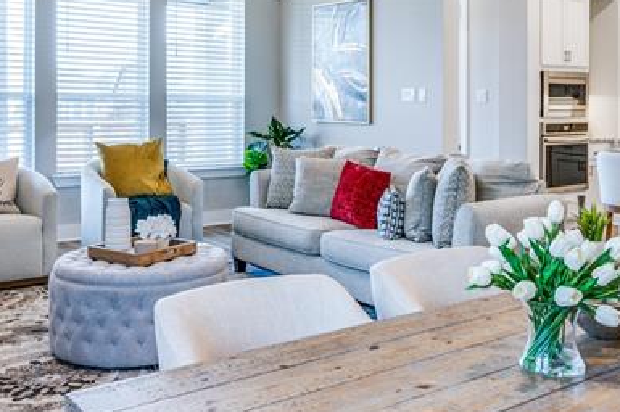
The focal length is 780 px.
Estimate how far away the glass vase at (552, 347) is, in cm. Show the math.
Opposite edges: (553, 307), (554, 379)
True size ≈ 13.6 cm
Apparent size = √((554 − 553)² + (379 − 307)²) = 72 px
Distance from the camera = focal length × true size / apparent size = 780 × 13.6 / 72 = 147.3 cm
